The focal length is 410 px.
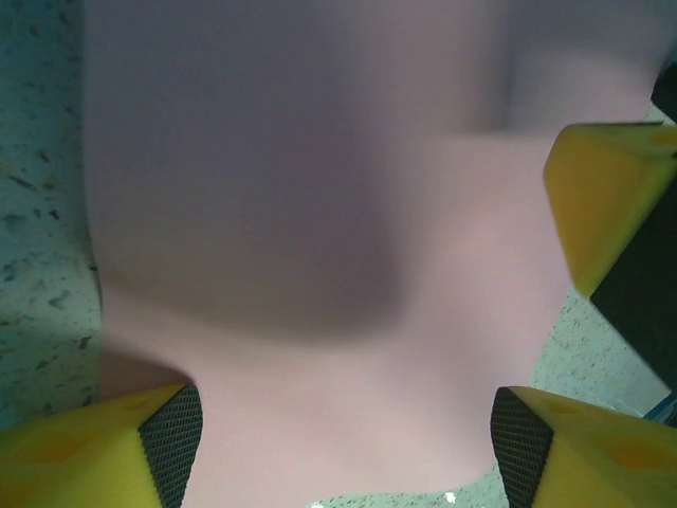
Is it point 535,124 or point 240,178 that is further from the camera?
point 535,124

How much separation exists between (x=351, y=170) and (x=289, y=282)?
2.9cm

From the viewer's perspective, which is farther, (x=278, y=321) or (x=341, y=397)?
(x=341, y=397)

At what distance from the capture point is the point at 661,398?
478mm

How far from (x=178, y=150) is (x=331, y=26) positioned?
0.037m

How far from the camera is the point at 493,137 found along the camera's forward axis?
11.6 cm

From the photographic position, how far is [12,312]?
0.066 m

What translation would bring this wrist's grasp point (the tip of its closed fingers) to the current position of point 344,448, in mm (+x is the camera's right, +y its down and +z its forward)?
(1, 31, 45)

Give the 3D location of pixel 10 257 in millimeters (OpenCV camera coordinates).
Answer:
(-51, 1, 63)

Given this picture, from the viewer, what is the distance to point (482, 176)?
0.395 feet

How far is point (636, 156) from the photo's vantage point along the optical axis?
0.079m

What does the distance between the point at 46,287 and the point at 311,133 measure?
5.5 cm

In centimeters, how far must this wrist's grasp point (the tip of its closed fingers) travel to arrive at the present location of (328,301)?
2.6

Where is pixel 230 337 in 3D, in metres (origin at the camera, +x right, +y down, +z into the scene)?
(-0.024, 0.019, 0.093)

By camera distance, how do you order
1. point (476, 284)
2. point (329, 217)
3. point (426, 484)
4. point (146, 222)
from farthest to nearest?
point (426, 484) → point (476, 284) → point (329, 217) → point (146, 222)

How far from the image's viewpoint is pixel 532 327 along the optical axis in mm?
185

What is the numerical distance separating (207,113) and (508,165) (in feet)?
0.303

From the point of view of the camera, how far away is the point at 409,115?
9.6 centimetres

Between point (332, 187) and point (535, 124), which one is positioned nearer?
point (332, 187)

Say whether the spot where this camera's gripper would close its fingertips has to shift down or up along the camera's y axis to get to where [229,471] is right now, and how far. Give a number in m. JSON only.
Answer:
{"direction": "down", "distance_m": 0.025}

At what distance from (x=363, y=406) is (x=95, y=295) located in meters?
0.091

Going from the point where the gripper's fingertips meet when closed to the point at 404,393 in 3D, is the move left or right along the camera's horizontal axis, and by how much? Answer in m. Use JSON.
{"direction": "right", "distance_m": 0.022}

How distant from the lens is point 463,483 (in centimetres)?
21.7

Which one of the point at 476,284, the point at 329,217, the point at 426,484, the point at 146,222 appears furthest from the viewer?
the point at 426,484

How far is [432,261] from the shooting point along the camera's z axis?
0.123m

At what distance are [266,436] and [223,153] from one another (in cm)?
7.8

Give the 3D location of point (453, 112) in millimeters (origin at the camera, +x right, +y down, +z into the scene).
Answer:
(29, -35, 103)
